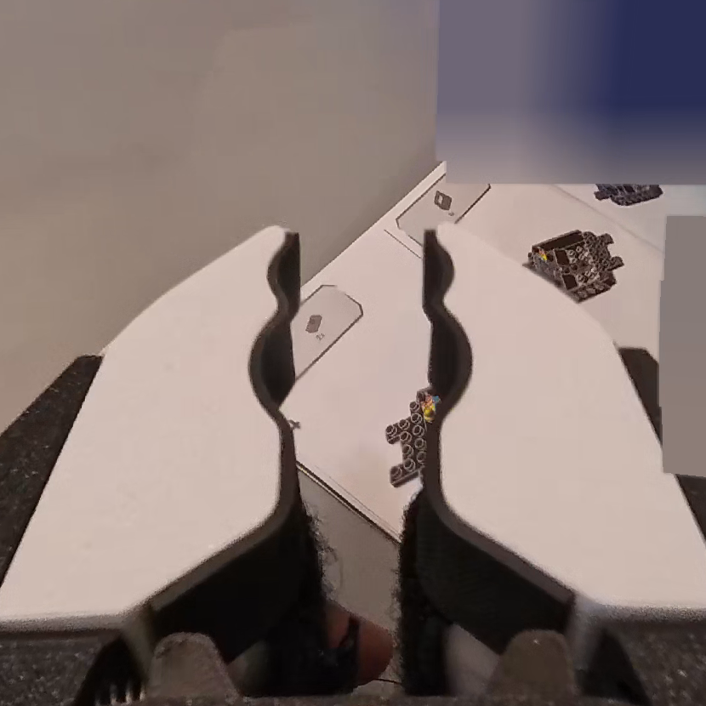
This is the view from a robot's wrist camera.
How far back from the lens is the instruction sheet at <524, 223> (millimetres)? It's roughly 279 mm from the lens.
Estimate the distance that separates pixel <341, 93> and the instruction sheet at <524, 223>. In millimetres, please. 104 mm
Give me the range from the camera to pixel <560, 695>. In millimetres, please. Looks like 60 mm.
